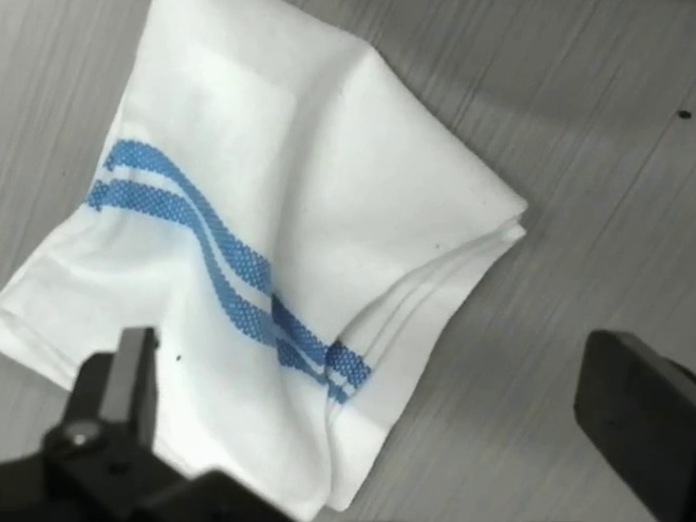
Prompt: Is the cloth near <250, 225> at a shallower depth than the spot at <380, 411>?
Response: Yes

Prompt: What distance is the spot at <167, 222> from the camera at? No need to be exact. Tell me briefly.
Response: About 256 millimetres.

Prompt: Let me know whether the spot at <252, 354> is farther from the camera than 400 millimetres.
Response: No

Prompt: Depth ordering question: the spot at <172, 94> in front of the spot at <512, 414> relative to the camera?
Response: Yes

Prompt: In this picture, how far from the camera is the spot at <399, 172>? No need to be exact. Answer in a sentence.
Response: I'd say 258 millimetres.

Prompt: Depth to the spot at <402, 345>, please. No need to be exact. Tell me briefly.
Response: Roughly 283 millimetres.

